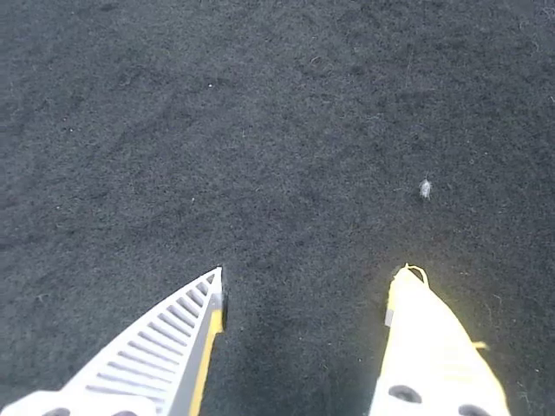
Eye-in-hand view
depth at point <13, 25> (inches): 8.6
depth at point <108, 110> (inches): 8.3
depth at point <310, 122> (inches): 7.8
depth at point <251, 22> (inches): 8.4
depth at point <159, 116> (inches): 8.2
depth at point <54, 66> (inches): 8.6
